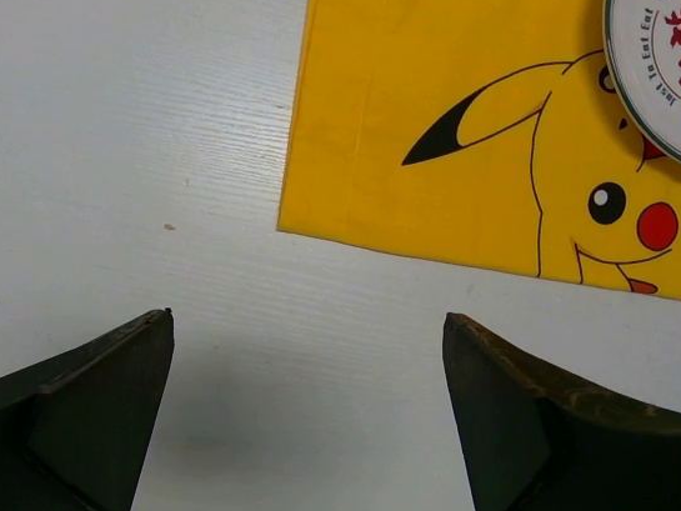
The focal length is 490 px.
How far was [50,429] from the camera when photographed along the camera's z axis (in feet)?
0.270

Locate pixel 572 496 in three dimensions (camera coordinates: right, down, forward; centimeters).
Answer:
(3.4, 3.5, 7.1)

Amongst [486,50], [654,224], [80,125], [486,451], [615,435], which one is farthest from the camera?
[654,224]

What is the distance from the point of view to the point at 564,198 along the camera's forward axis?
34.1cm

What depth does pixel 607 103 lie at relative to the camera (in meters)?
0.344

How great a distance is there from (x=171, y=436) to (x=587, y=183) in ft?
1.066

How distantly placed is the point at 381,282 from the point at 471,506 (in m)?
0.172

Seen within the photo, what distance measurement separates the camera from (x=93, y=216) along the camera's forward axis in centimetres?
28.9

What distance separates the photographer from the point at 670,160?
0.355 meters

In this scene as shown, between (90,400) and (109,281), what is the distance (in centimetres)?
21.6

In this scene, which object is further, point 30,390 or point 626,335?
point 626,335

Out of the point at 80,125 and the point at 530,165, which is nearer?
the point at 80,125

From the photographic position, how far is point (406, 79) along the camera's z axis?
1.042 ft

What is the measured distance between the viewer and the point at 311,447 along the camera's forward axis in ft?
1.043

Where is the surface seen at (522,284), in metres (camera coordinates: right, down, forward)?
(0.125, 0.020, 0.340)

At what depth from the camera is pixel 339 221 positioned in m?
0.314

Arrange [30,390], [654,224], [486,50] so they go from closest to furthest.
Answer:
[30,390]
[486,50]
[654,224]

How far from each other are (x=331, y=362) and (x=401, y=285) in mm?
68

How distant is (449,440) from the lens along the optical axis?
335 millimetres

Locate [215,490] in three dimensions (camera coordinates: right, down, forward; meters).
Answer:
(-0.080, 0.151, 0.308)

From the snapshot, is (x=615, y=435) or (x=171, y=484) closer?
(x=615, y=435)

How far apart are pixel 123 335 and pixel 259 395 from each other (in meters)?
0.206
